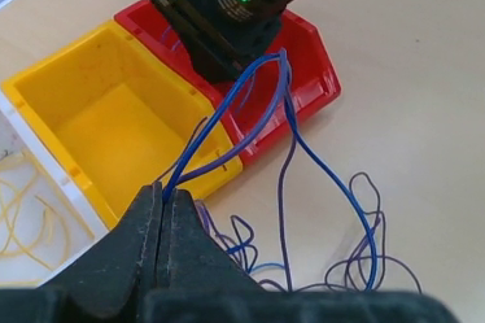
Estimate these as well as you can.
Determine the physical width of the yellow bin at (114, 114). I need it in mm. The breadth of the yellow bin at (114, 114) is about 118 mm.
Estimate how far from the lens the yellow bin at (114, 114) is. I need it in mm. The yellow bin at (114, 114) is at a depth of 501 mm.
